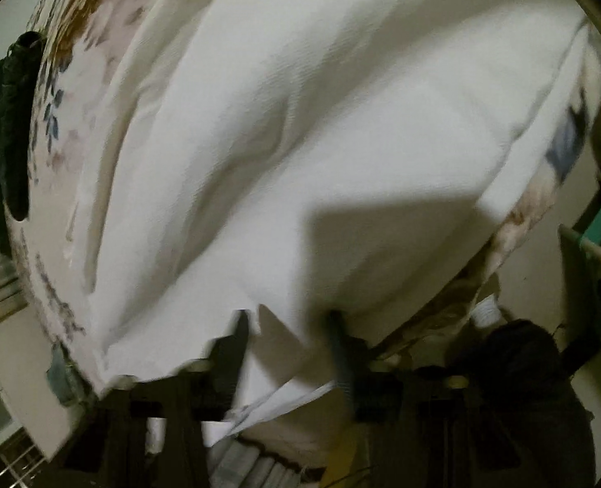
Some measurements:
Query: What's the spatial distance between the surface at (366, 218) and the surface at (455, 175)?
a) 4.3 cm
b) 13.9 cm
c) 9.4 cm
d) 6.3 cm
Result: a
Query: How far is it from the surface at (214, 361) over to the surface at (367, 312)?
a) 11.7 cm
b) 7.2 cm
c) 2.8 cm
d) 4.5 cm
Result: b
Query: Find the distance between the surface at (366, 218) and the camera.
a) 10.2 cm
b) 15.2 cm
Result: a
